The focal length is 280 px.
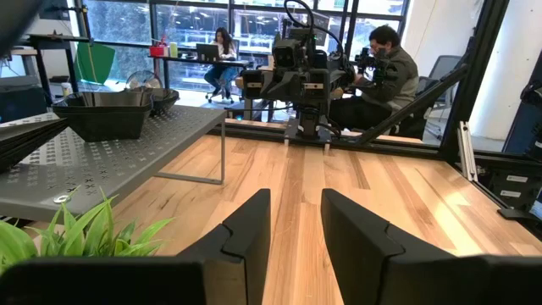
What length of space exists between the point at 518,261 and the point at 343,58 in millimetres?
865

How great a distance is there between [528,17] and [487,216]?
422.5 cm

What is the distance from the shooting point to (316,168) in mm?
603

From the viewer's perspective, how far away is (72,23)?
3.849 meters

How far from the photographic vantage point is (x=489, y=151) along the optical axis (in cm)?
72.0

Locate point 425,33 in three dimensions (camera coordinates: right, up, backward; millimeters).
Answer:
(2097, 1669, -3728)

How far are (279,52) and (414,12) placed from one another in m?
4.128

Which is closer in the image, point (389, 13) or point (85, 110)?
point (85, 110)

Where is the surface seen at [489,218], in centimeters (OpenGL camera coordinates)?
(36.9, -10.7, -46.1)

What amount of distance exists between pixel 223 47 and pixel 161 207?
4318 millimetres

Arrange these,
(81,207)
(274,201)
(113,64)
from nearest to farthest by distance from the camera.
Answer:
(81,207) → (274,201) → (113,64)

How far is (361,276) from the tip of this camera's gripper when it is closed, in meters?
0.043

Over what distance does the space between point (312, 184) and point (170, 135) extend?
295 millimetres

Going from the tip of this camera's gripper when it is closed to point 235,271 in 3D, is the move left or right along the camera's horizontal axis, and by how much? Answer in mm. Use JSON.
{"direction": "left", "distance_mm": 17}

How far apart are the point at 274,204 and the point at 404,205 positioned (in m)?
0.230

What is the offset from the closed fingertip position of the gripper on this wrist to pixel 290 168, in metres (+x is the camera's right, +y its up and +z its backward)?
(0.027, -0.009, -0.483)

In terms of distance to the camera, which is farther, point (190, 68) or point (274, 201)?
point (190, 68)

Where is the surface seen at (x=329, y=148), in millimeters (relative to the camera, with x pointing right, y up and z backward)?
(151, 17, -729)

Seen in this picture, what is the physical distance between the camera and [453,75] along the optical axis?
633mm

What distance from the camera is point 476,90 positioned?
2.081 feet

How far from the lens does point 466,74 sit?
2.049 ft

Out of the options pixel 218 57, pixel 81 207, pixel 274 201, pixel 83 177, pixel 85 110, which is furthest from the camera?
pixel 218 57

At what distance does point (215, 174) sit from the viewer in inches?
21.08

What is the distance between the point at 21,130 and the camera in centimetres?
22.8

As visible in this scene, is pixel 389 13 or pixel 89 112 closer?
pixel 89 112

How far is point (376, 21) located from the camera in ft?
14.001

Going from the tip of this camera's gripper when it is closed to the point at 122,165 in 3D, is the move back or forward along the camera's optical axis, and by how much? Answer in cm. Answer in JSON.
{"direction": "forward", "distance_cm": 13.1}
